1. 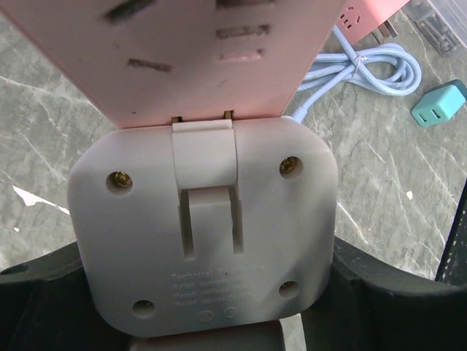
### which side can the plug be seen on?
right

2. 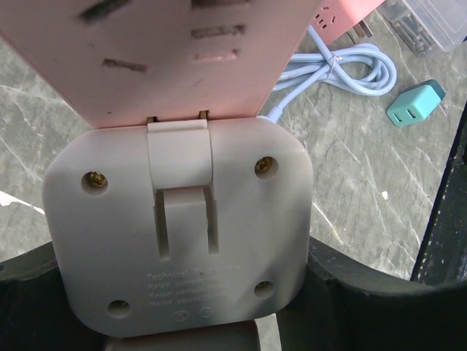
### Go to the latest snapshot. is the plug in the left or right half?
right

